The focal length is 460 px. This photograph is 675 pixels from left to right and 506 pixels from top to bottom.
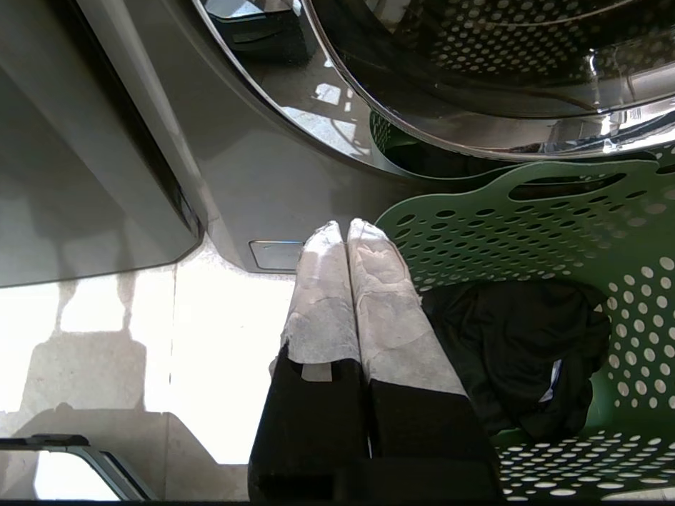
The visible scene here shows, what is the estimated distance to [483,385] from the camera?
2.041 feet

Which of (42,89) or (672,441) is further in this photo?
(672,441)

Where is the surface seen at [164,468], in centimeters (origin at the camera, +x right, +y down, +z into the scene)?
(-23.4, 29.1, 60.4)

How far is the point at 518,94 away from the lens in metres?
0.356

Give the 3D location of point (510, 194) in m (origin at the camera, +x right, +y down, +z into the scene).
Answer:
(0.157, -0.054, 0.436)

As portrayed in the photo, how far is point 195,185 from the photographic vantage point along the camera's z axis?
460 mm

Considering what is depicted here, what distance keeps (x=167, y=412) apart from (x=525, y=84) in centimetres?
58.4

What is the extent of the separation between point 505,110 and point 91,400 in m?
0.634

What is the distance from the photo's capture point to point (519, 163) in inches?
15.15

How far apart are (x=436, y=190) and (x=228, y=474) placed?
0.457 m

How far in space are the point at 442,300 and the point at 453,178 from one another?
0.280 meters

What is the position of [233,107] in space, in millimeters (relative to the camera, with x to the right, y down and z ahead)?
(-76, -105, 330)

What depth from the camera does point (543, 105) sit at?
364mm

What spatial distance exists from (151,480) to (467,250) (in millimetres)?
506

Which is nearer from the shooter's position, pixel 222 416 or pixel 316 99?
pixel 316 99

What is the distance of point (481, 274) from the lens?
631 mm

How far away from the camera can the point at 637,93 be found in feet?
1.175

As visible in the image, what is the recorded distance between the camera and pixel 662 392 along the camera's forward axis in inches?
22.59

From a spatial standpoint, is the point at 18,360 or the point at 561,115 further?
the point at 18,360

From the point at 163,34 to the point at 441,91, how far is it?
7.43 inches

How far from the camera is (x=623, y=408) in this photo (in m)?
0.643
